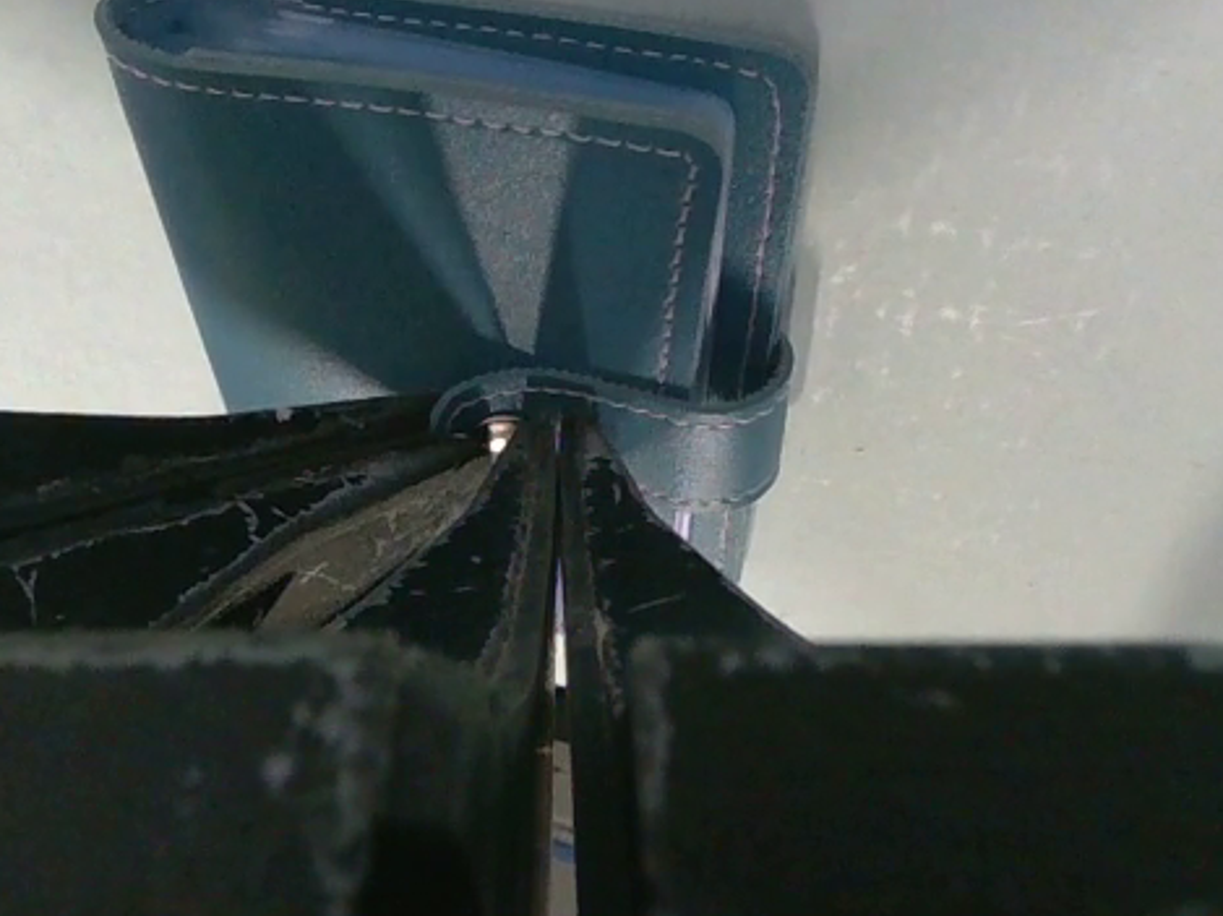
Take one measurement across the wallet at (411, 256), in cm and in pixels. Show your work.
Real size ~ 7.8 cm
Edges: (161, 220), (786, 312)
Size in the image = sqrt((786 - 161)**2 + (312 - 220)**2) = 632 px
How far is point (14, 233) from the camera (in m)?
0.178
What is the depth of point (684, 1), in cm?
11.7
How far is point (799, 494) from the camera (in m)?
0.168
